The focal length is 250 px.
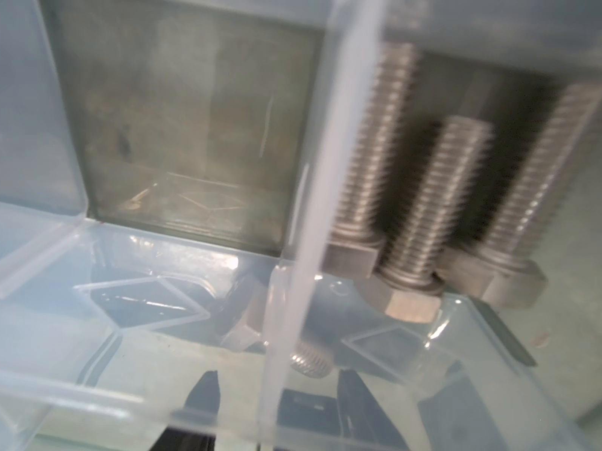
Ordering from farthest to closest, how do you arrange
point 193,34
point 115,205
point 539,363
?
point 539,363
point 115,205
point 193,34

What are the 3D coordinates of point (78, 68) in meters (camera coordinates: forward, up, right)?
(0.068, 0.042, -0.063)

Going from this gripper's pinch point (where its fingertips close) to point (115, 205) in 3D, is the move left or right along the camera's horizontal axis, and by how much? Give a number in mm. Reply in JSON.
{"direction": "left", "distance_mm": 57}

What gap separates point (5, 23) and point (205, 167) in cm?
5.9

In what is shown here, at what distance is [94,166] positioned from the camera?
8.0 cm

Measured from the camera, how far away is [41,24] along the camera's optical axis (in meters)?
0.063

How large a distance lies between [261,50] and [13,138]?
8.5cm

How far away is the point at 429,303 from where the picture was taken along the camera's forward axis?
0.072 m

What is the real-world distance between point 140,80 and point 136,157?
22mm

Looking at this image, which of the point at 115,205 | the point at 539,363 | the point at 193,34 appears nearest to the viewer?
the point at 193,34

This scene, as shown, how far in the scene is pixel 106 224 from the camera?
3.44 inches

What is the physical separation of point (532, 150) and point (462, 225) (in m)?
0.022

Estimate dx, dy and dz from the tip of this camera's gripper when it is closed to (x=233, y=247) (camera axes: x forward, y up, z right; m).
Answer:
(0.003, 0.048, -0.016)

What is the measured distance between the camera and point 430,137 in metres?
0.070

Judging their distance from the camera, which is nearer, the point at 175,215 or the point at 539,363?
the point at 175,215

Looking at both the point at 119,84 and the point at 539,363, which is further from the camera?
the point at 539,363

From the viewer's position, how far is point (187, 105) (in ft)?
0.239

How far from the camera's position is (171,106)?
7.3cm

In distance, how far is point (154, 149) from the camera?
7.8 centimetres

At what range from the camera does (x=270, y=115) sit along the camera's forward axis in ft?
0.243

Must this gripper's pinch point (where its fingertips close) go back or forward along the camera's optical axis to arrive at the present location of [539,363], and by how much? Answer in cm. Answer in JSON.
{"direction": "forward", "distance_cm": 2.9}

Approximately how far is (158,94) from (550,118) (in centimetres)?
9.9

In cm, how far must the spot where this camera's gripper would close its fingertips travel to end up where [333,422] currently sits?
3.5

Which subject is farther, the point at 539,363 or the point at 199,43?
the point at 539,363

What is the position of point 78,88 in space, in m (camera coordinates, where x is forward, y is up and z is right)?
(0.071, 0.038, -0.065)

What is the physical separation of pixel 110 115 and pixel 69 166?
2.4 centimetres

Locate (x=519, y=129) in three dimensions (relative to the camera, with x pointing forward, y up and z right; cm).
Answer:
(7.5, 2.4, 5.8)
